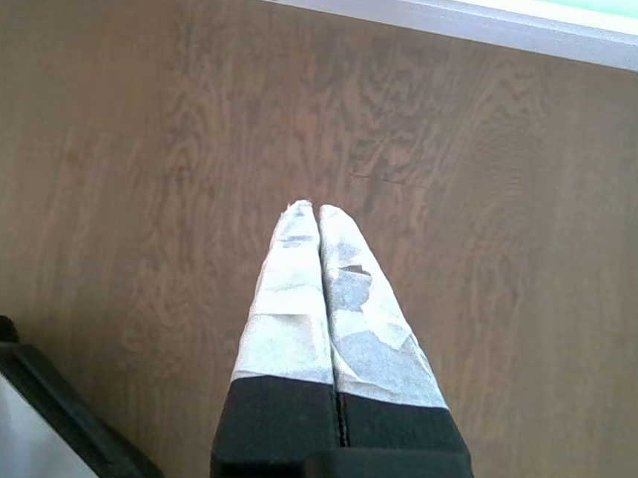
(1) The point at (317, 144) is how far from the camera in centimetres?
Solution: 68.4 centimeters.
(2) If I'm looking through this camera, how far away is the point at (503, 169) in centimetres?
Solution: 72.3 centimeters.
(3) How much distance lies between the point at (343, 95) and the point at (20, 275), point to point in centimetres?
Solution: 51.7 centimeters.
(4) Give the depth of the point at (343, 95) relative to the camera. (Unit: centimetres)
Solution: 69.5 centimeters.
